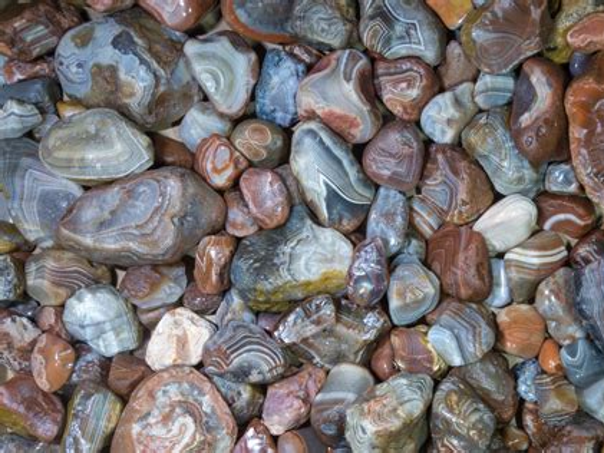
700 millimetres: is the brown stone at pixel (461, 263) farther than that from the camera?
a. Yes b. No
b.

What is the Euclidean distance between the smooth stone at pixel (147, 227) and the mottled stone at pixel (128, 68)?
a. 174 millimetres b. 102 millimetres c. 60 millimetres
c.

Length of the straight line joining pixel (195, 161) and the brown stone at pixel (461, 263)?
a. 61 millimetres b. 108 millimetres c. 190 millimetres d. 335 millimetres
b.

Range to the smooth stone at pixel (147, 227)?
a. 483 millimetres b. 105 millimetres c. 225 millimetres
a.

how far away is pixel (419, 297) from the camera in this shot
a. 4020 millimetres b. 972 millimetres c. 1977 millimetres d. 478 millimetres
d.

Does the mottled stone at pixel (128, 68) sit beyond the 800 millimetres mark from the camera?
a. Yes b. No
b.

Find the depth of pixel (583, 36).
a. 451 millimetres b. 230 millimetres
a.

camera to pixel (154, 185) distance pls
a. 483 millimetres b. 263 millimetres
a.

